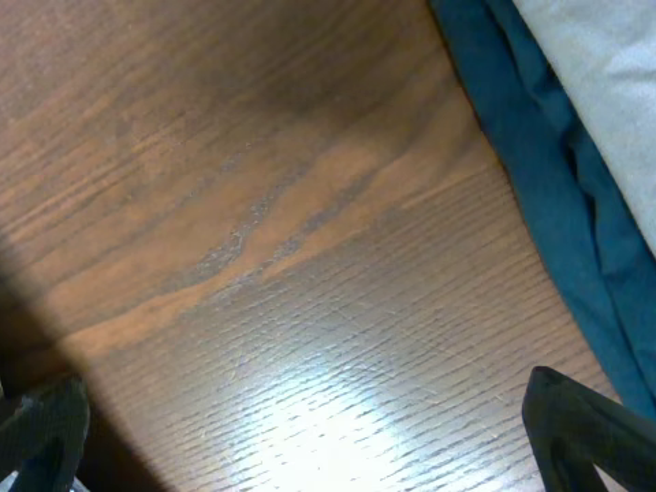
(1) How much farther forward along the gripper's pointing direction is the navy garment near <604, 272> than the fingertips? Round it.
Solution: 10 cm
(2) Sideways adjustment for the navy garment near <604, 272>? Round it.
Solution: right by 13 cm
